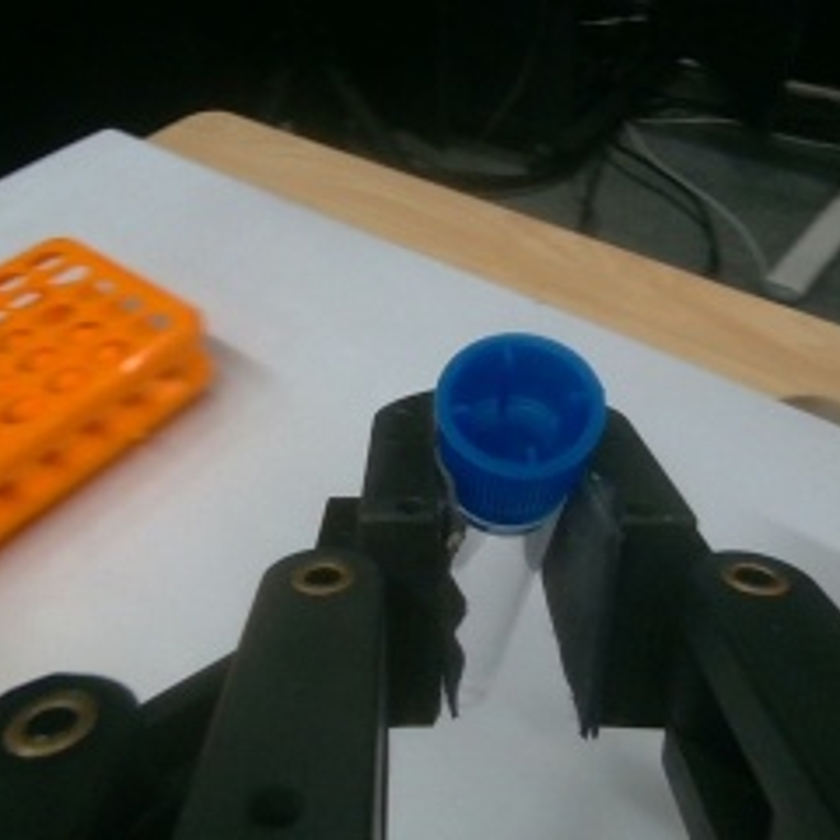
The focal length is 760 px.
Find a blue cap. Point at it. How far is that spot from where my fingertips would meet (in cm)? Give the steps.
Where the fingertips would meet: pixel (478, 463), depth ≈ 11.2 cm
Blue cap: pixel (519, 393), depth ≈ 8.5 cm
Ahead = object depth − fingertip depth = 8.5 − 11.2 = -2.7 cm
Right of the fingertips ≈ 0.2 cm
Down from the fingertips ≈ -0.9 cm
Straight-line distance = √(ahead² + right² + down²) = √((-2.7)² + 0.2² + (-0.9)²) = 2.9 cm
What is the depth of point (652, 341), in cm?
42.2
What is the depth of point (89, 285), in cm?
37.3
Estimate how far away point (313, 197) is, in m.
0.549
